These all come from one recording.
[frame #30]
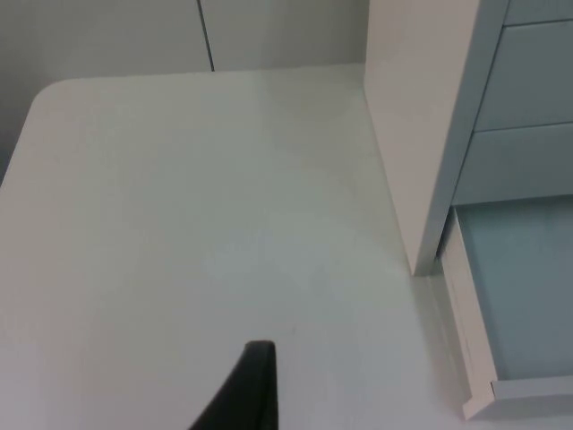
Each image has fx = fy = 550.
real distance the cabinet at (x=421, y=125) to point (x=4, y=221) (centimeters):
41.4
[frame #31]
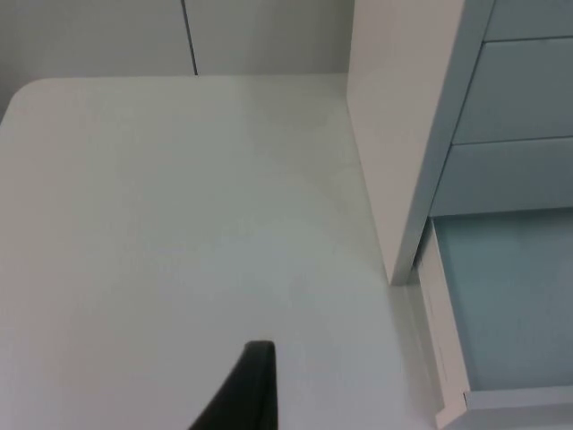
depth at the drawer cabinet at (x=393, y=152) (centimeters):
43.6
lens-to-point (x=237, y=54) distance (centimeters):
65.4
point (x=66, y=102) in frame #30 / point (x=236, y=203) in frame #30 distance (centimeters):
26.9
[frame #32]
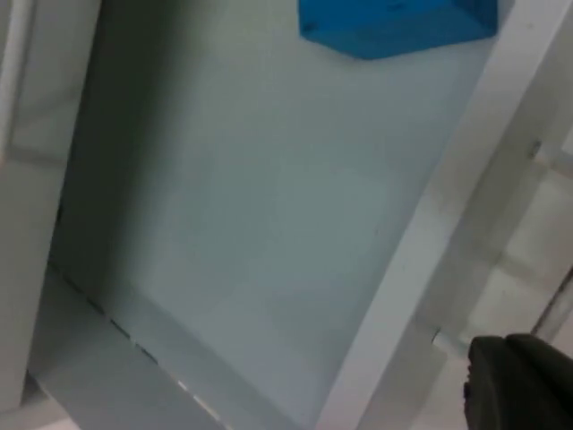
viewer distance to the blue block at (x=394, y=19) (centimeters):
17.0
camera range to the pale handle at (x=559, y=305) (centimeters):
18.4
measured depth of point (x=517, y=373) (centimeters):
9.9
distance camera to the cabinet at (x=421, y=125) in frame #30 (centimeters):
40.6
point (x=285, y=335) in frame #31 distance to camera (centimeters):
46.3
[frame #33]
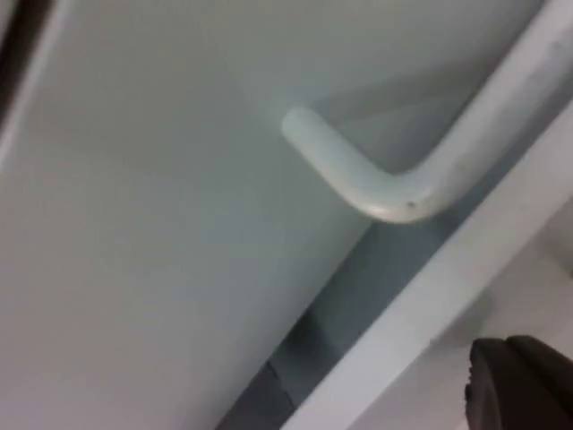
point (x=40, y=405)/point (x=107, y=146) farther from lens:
point (x=40, y=405)
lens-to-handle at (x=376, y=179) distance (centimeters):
7.4
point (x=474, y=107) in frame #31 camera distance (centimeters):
32.9
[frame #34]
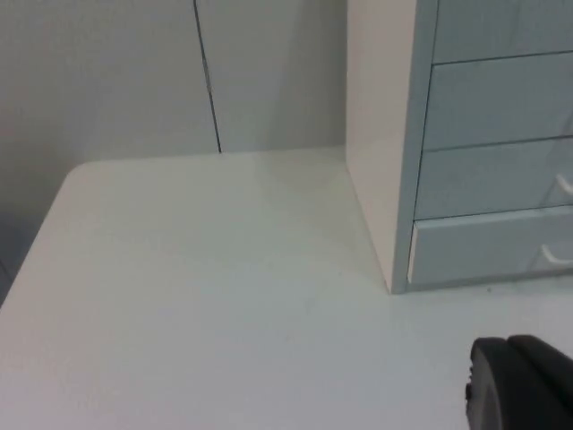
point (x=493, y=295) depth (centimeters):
56.1
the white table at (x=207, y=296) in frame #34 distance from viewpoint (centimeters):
58.1
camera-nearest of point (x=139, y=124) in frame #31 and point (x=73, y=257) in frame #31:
point (x=73, y=257) in frame #31
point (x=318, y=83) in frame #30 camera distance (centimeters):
65.7
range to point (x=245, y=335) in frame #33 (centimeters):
12.2
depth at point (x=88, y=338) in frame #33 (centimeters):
9.9
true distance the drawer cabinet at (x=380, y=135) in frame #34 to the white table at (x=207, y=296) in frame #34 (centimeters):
24.3
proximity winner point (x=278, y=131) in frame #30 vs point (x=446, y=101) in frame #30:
point (x=446, y=101) in frame #30
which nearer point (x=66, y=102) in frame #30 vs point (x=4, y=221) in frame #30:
point (x=4, y=221) in frame #30
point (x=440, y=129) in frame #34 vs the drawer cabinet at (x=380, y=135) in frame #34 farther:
drawer cabinet at (x=380, y=135) in frame #34
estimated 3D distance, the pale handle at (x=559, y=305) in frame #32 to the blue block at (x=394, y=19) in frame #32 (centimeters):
10.7
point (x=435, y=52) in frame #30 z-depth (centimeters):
35.2
